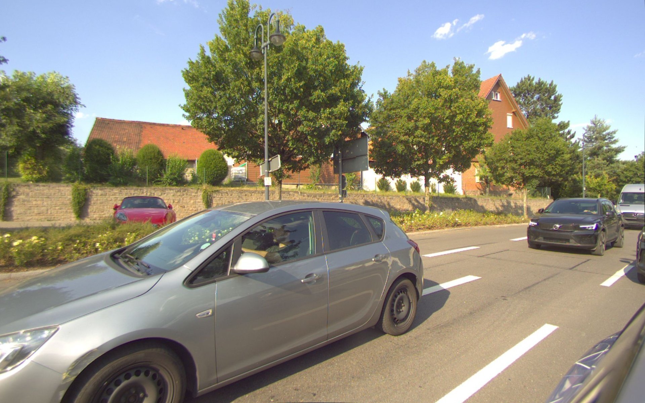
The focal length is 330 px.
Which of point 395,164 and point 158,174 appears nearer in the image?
point 395,164

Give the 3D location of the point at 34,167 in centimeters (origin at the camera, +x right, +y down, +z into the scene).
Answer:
(-1595, -162, 1873)

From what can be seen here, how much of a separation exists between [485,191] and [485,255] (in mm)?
29347

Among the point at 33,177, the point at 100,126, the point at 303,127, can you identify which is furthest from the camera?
the point at 100,126

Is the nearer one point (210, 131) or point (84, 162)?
point (210, 131)

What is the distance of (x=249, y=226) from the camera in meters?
2.68

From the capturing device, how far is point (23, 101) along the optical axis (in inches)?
739

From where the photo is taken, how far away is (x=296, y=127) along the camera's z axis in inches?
496

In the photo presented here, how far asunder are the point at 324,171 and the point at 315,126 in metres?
16.7

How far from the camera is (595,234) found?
361 inches

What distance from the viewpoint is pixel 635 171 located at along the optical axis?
36785 millimetres

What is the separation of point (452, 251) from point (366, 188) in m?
20.3

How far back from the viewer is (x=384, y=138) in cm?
1786

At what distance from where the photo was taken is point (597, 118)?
4213 centimetres

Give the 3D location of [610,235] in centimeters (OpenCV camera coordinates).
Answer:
(856, 106, 976)

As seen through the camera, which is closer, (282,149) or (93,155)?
(282,149)

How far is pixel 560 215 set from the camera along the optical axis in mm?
9915

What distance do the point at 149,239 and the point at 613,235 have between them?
41.2 ft

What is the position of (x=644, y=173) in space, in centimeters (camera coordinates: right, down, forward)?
(3784, -272, 3871)

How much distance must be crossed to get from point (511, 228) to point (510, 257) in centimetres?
970

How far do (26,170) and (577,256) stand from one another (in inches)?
995

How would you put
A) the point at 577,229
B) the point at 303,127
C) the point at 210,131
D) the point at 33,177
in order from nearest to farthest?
the point at 577,229 → the point at 303,127 → the point at 210,131 → the point at 33,177

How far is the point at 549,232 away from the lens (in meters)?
9.91
